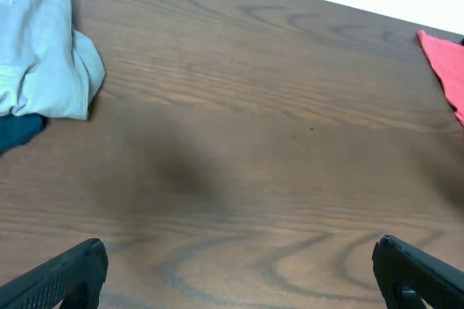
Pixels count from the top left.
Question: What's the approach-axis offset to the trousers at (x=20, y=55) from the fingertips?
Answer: 23.7 cm.

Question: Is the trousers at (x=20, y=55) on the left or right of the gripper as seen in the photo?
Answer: Left.

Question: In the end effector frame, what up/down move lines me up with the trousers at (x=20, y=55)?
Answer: Up: 3.3 cm.

